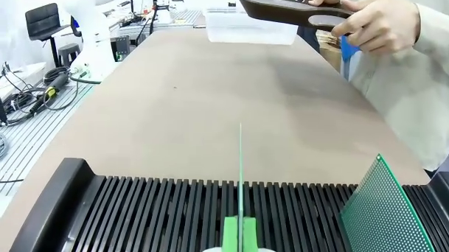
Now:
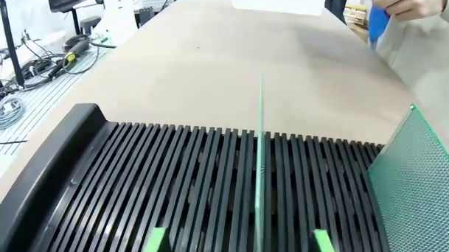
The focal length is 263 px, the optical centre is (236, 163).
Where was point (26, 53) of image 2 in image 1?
[7, 85]
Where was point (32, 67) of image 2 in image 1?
[13, 101]
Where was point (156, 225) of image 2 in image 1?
out of view
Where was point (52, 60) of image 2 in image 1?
[33, 94]
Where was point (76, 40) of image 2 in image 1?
[55, 72]
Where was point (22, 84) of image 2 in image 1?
[5, 120]
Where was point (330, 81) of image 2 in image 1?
[304, 118]
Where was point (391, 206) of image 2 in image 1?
[361, 246]
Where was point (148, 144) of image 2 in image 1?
[136, 198]
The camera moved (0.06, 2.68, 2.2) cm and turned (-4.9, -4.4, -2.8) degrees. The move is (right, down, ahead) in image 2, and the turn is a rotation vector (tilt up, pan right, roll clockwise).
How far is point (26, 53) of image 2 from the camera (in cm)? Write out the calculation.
In image 1: (7, 85)
Lens distortion: too large to triangulate
Estimated depth ≈ 80.9 cm
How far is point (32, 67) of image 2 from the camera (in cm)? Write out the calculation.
In image 1: (13, 101)
Lens distortion: too large to triangulate
Estimated depth ≈ 71.5 cm
